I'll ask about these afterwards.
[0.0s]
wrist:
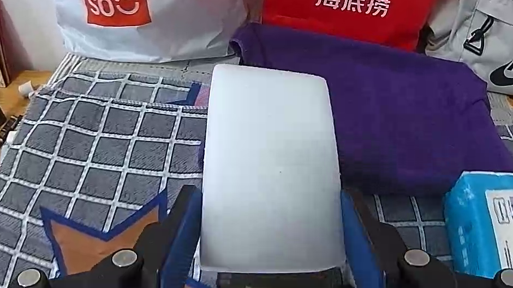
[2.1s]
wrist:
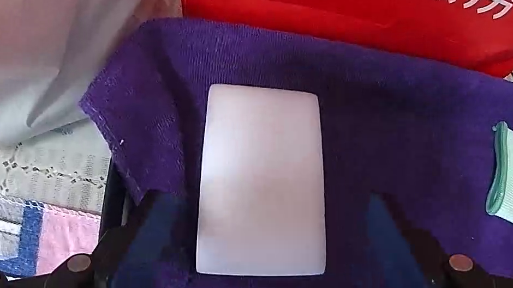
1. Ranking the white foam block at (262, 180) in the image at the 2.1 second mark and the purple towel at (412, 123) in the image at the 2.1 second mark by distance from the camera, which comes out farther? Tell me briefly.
The purple towel is the farther one.
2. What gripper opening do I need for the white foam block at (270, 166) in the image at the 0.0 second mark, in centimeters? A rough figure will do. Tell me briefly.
5 centimeters
